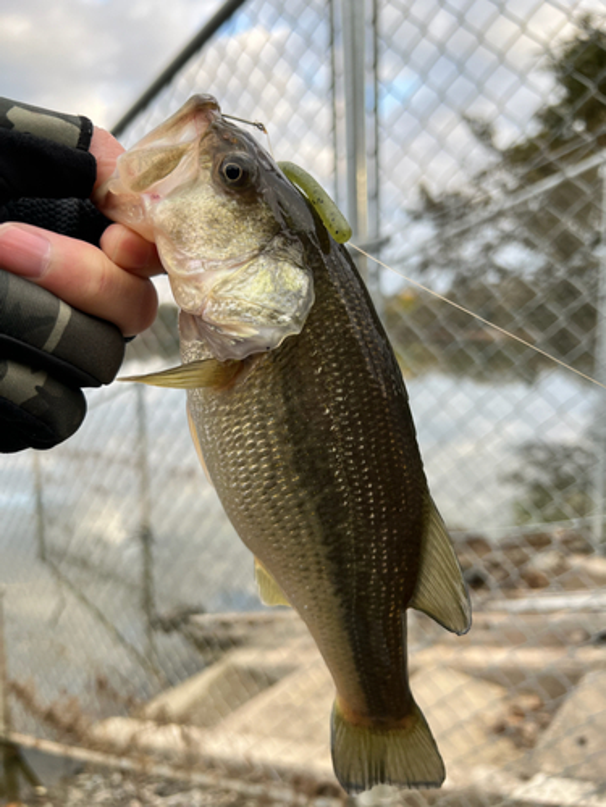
Quick one: depth of the green soft plastic lure? In inches, please. Answer in a sentence. The depth at the green soft plastic lure is 8.4 in.
